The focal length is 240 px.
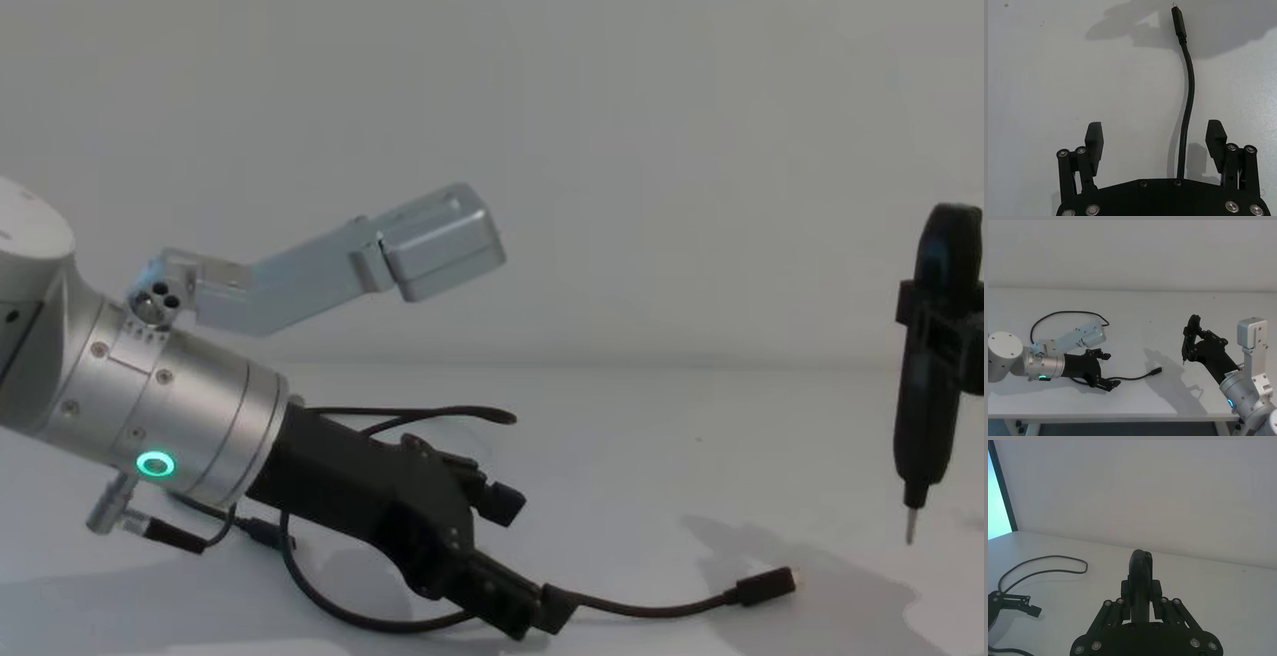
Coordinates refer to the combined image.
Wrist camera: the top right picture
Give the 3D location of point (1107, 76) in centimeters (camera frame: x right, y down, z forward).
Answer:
(-2.2, -2.9, 21.9)

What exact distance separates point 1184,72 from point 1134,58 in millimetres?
49

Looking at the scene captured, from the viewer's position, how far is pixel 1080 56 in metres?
0.24

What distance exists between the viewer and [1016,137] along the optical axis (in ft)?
0.71

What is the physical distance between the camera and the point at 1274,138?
16.4cm

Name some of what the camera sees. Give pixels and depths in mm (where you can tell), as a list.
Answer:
- cable (1189, 102)
- plug (1177, 17): 221 mm

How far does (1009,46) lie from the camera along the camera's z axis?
26.4cm

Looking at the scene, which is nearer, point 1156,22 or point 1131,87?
point 1131,87

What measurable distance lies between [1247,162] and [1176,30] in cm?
13.7

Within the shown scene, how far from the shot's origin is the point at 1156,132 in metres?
0.19

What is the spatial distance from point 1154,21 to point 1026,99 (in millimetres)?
145

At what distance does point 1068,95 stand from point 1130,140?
0.07 meters

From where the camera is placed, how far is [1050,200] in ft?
0.61

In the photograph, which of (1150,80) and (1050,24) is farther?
(1050,24)

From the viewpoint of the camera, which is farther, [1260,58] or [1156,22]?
[1156,22]

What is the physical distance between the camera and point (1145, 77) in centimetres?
21.0

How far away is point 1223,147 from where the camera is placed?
145mm

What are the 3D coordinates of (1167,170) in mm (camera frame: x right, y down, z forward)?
(26, 47, 173)
